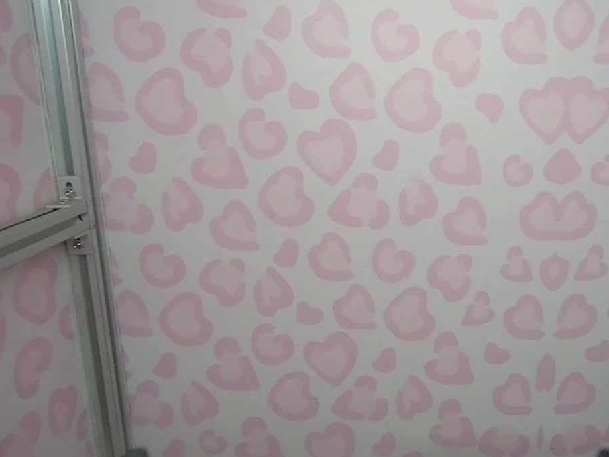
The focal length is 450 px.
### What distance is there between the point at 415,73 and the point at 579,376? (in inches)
18.0 inches or so.

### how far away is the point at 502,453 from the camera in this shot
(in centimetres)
63.2 centimetres or so.

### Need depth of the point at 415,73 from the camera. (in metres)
0.535 metres from the camera.

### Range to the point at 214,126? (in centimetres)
It's roughly 57.1 centimetres from the lens.

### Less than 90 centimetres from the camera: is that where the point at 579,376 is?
Yes.

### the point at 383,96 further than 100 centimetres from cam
No.

